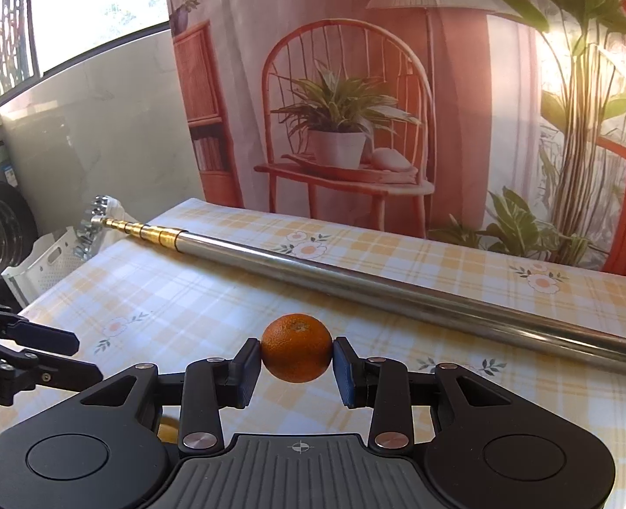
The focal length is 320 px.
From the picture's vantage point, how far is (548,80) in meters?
0.385

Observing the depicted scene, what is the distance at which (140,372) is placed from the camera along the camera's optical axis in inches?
3.15

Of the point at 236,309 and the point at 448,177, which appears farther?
the point at 448,177

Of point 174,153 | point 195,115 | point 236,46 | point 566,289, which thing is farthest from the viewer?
point 174,153

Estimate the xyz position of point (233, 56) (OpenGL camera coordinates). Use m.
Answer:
(-0.195, 0.508, -0.710)

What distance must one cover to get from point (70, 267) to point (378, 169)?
3.655 ft

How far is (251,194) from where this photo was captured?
921 millimetres

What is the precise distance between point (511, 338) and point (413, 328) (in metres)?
0.082

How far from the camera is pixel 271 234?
429 mm

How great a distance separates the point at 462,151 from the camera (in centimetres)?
55.7

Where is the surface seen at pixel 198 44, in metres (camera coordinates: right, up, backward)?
(-0.310, 0.592, -0.738)

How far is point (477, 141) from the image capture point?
52.9cm

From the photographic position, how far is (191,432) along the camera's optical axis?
58 millimetres

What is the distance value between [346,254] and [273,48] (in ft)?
1.839

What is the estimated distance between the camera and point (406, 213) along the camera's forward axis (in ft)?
2.259

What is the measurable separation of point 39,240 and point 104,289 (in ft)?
3.624

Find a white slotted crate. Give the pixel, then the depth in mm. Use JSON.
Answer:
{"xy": [45, 264], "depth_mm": 863}

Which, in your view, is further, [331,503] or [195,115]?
[195,115]
